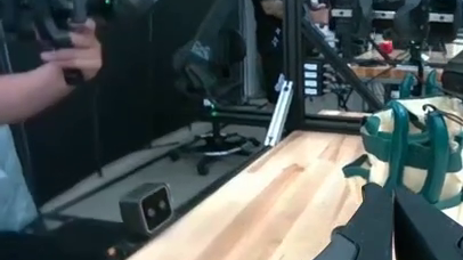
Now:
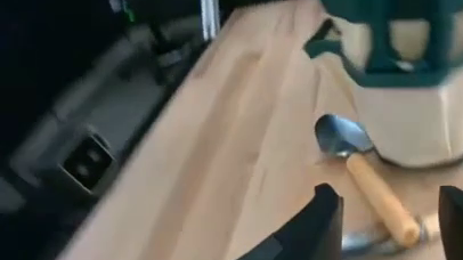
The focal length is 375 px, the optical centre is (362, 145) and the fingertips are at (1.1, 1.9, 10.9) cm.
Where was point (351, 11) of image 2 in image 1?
[381, 153]
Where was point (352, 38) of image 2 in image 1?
[378, 170]
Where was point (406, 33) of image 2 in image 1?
[412, 175]
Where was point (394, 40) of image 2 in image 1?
[404, 178]
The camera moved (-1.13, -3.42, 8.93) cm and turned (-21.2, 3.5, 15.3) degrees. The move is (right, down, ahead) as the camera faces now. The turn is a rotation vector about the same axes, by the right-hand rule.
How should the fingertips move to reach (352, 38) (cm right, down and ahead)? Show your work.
Same point in image 1: (378, 170)
Lens distortion: small, but the parallax is too slight for a reliable depth
Depth ~ 22.1 cm
Right of the camera = (x - centre x) * depth / focal length = (352 - 362) * 22.1 / 375 = -0.6 cm
Down from the camera = (y - centre y) * depth / focal length = (38 - 145) * 22.1 / 375 = -6.3 cm
From the fingertips = (right, down, depth) - fingertips = (-0.6, -6.3, 22.1) - (1.1, 1.9, 10.9) = (-1.7, -8.2, 11.2) cm
Between the fingers? no
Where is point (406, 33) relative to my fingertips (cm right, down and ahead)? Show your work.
Same point in image 1: (412, 175)
Lens distortion: small
With the camera's turn undone = (412, 175) rotated by (21.2, -3.5, -15.3) degrees = (378, 23)
Shift in x = 378 - 406 = -28 px
Pixels from centre = 378 - 362 = 16 px
Depth = (focal length * move right - pixels from centre * move ahead) / shift = (375 * (-1.13) - 16 * 8.93) / (-28) = (-423.75 - 142.88) / (-28) = -566.63 / (-28) = 20.2 cm
Right of the camera = (x - centre x) * depth / focal length = (406 - 362) * 20.2 / 375 = 2.4 cm
Down from the camera = (y - centre y) * depth / focal length = (33 - 145) * 20.2 / 375 = -6.0 cm
From the fingertips = (right, down, depth) - fingertips = (2.4, -6.0, 20.2) - (1.1, 1.9, 10.9) = (1.3, -7.9, 9.3) cm
Between the fingers? no
